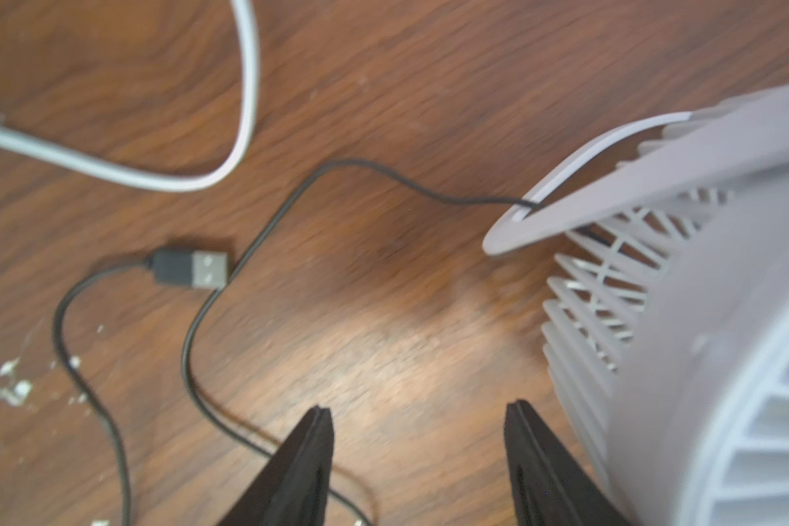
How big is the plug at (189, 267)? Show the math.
Physical size ≈ 2.9 cm
Edges: (151, 263), (227, 272)
Size in pixels = sqrt((227 - 151)^2 + (272 - 263)^2) = 77 px
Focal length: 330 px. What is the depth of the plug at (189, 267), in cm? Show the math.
Distance from the camera = focal length * physical size / size in pixels = 330 * 2.9 / 77 = 12.4 cm
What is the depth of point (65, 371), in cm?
13.9
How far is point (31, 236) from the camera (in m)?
0.13
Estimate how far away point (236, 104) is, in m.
0.12
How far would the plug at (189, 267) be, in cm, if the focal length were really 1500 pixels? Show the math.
Distance from the camera = focal length * physical size / size in pixels = 1500 * 2.9 / 77 = 56.5 cm
